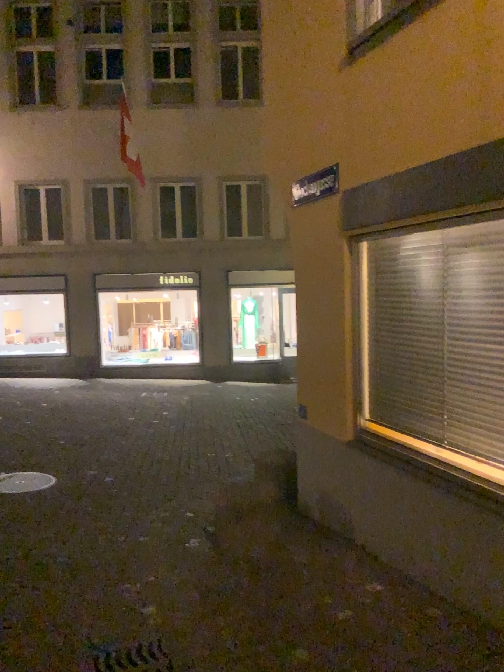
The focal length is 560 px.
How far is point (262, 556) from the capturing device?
394 cm

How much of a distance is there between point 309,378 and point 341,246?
124 centimetres

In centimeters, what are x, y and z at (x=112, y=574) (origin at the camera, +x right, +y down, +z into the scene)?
(-94, 168, 381)

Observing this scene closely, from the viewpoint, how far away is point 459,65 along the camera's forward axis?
2.94 metres

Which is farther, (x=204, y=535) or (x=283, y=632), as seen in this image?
(x=204, y=535)

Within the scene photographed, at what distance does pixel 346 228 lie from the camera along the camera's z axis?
4094 mm

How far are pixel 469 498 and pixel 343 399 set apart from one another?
4.36 ft

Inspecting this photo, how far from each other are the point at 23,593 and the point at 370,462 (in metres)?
2.41

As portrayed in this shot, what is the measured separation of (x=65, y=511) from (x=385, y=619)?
10.0ft

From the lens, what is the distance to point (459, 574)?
3094 millimetres

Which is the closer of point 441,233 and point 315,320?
point 441,233

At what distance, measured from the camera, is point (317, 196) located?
4500 millimetres

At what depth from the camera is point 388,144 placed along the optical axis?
3.54 metres

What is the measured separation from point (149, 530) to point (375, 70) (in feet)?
12.5

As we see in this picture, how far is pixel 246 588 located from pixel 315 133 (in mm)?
3362

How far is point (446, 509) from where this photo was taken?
3.18m

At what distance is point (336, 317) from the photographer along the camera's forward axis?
167 inches

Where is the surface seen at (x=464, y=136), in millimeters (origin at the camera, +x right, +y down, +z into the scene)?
(1118, -1005, 2928)

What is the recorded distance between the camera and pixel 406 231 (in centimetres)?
343

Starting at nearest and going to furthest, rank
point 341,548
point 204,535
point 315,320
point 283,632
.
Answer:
point 283,632
point 341,548
point 204,535
point 315,320

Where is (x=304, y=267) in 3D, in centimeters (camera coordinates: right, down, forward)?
(45, -52, 475)

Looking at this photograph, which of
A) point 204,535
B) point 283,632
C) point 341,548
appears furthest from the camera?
point 204,535
